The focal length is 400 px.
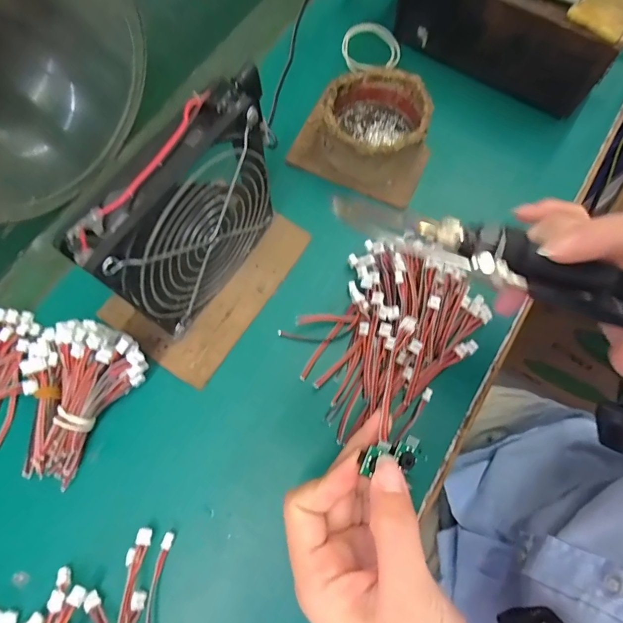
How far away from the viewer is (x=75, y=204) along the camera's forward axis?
1.059ft

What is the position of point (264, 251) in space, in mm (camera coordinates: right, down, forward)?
(-37, -47, 309)

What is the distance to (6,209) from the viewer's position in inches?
10.81

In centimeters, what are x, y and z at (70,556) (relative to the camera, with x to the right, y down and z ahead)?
(-15.0, 15.2, 24.5)

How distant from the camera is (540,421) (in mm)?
414

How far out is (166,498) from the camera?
255mm

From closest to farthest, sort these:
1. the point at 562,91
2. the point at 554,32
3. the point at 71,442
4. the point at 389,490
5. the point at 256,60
the point at 389,490, the point at 71,442, the point at 554,32, the point at 562,91, the point at 256,60

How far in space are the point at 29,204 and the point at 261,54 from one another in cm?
24.4

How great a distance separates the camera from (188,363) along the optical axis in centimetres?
28.1

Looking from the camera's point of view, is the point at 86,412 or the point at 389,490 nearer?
the point at 389,490

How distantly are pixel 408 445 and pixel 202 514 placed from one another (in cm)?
14.6

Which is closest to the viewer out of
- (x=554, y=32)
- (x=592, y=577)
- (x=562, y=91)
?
(x=592, y=577)

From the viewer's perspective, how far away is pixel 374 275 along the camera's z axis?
0.286 meters

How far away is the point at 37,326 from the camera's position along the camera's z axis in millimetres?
289

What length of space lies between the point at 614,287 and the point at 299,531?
168 millimetres

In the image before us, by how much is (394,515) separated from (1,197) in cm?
31.3

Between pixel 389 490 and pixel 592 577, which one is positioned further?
pixel 592 577

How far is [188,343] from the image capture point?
0.936ft

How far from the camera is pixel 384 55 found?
37.3 cm

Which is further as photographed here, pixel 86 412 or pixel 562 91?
pixel 562 91

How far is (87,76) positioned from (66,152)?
0.189 feet

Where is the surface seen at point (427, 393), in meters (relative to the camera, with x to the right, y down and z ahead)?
(0.079, 0.056, 0.270)

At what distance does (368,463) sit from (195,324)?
0.166 m
